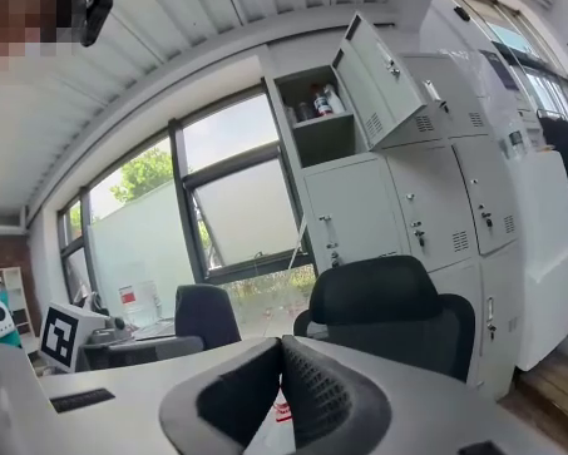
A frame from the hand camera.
Is the distance from the camera to point 317,183 smaller than the distance from the camera to point 134,168?
=> yes
Depth check: is point 448,282 in front of point 117,230 from the camera's point of view?
=> yes
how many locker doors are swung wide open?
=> One locker door is wide open.
Depth of point 287,238 from the viewer? Measure in cm. A rough figure will do.
=> 150
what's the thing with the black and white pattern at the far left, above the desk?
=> It's a white panel with a square black and white fiducial-style marker on it.
For this photo, is point 287,302 or the chair at 389,307 closer to the camera?
=> chair at 389,307
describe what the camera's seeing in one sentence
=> A wide-angle view of an office with dark chairs by a desk, a bank of grey metal lockers, large windows, and black gripper fingers at the bottom.
